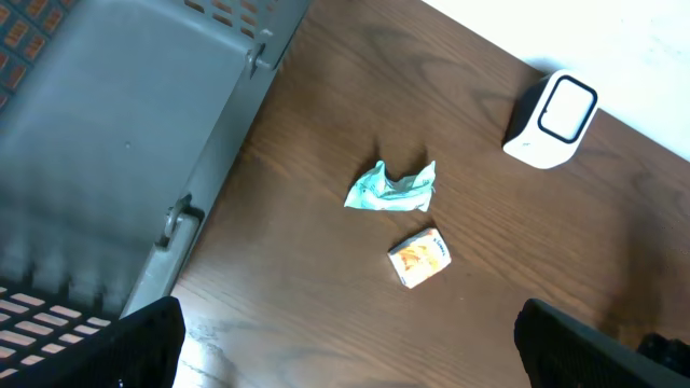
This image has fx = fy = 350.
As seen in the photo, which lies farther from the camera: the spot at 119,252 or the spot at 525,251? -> the spot at 525,251
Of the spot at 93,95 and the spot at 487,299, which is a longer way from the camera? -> the spot at 487,299
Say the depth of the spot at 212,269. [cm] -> 43.5 centimeters
